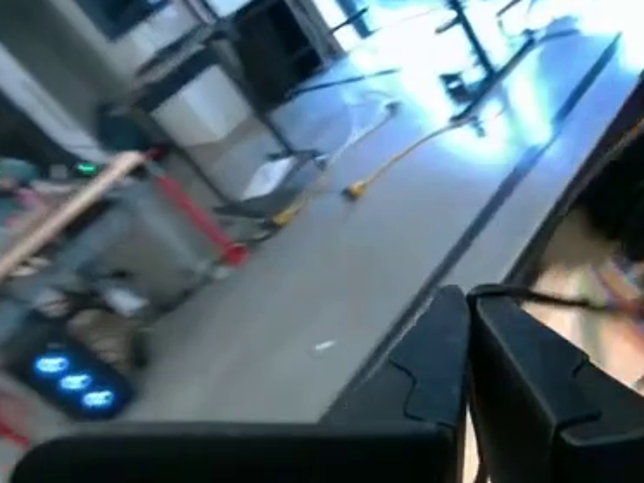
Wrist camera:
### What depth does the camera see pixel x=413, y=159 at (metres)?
approx. 2.922 m

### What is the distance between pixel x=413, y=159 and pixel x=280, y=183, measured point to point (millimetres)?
approx. 867 mm

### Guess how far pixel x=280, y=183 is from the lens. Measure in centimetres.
approx. 339.2 cm

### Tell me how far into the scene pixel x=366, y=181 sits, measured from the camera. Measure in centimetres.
approx. 305.7 cm

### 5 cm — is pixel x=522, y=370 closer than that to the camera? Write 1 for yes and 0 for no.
0

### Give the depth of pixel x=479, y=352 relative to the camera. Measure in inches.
approx. 3.4 in

